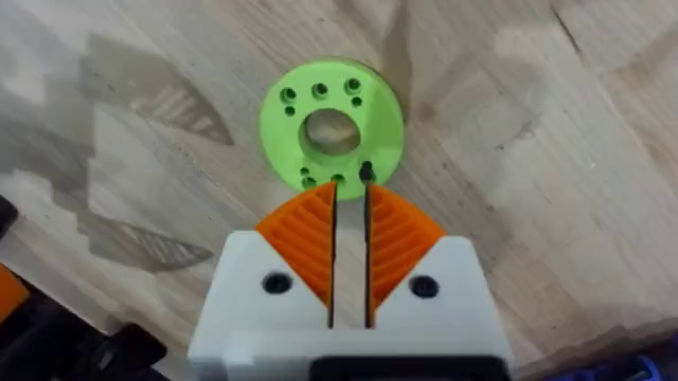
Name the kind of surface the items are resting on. A light wooden surface
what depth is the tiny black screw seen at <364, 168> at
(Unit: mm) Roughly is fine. 237
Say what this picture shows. A gripper with orange ridged fingers on white mounts is reaching toward a bright green ring-shaped disc with several small holes, on a wooden surface.
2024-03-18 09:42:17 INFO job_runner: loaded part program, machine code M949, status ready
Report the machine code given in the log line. The machine code is M949.
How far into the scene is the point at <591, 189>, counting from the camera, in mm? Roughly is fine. 252
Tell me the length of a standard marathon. About 42.2 kilometres
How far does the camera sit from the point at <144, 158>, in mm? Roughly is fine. 276
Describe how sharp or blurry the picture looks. Somewhat soft and blurry
